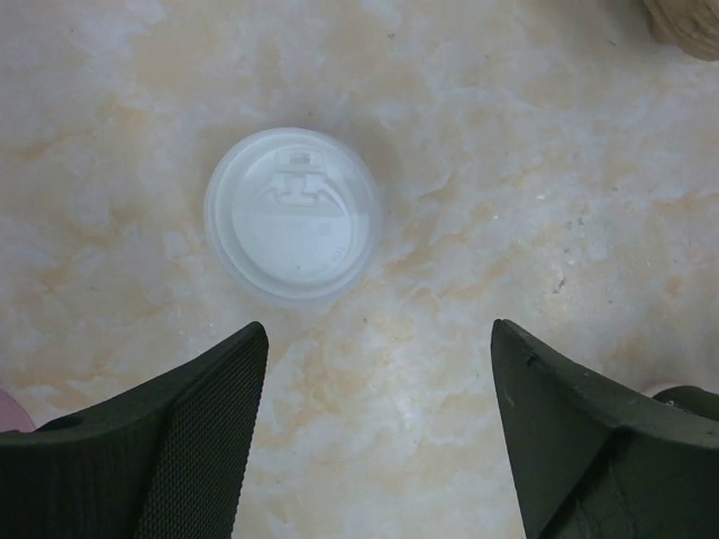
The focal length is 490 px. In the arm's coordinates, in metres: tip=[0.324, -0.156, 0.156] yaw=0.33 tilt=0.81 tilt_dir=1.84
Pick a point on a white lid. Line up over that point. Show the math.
White lid: at (292, 202)
Spot straight below the gripper: (364, 287)
Gap right in the image ≈ -0.039 m
Gap up in the image ≈ 0.048 m
Image right, in the arm's axes = (cos(yaw), sin(yaw)) = (cos(0.33), sin(0.33)) = (0.946, 0.324)
Image up, in the arm's axes = (-sin(yaw), cos(yaw)) = (-0.324, 0.946)
Move = gap right · image right + gap up · image up = -0.039 · (0.946, 0.324) + 0.048 · (-0.324, 0.946) = (-0.052, 0.033) m
Goal = tip + move = (0.324, -0.156) + (-0.052, 0.033) = (0.272, -0.123) m
Length of the move = √((-0.052)² + 0.033²) = 0.062 m
Lined up before the move (within 0.02 m)? 0.062 ≥ 0.02, so no
